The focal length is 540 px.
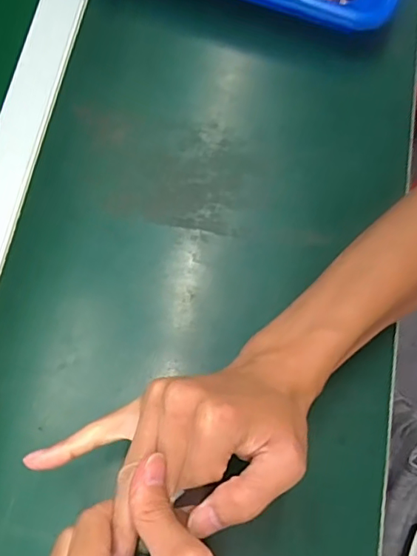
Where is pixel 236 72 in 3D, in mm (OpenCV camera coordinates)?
(21, -171, 503)

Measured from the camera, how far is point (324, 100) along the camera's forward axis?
0.50 m

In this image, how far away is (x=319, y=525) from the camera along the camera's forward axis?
1.110ft

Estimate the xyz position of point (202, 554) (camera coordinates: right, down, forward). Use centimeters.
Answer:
(-0.3, 13.0, 23.3)

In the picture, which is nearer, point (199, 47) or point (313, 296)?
point (313, 296)

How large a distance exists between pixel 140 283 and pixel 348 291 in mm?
147

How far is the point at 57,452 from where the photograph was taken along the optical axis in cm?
28.7

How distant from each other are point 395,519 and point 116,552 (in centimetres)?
35.8

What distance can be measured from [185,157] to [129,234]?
0.281ft

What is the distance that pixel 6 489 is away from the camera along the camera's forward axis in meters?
0.33

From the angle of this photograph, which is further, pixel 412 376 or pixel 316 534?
pixel 412 376

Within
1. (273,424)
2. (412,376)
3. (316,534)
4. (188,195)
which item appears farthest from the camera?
(412,376)

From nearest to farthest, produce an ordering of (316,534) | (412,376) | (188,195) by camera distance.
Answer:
1. (316,534)
2. (188,195)
3. (412,376)

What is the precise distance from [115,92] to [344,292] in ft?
0.84

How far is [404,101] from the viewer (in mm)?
508

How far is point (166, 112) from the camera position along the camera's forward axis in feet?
1.55

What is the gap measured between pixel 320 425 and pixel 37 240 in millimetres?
248

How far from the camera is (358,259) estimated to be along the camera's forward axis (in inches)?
14.93

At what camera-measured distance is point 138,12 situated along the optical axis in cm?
54.0

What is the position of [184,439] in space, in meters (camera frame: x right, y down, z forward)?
(-0.013, 0.087, 0.274)

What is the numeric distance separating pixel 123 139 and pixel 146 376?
20.0cm

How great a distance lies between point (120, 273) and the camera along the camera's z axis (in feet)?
1.32

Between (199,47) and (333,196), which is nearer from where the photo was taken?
(333,196)
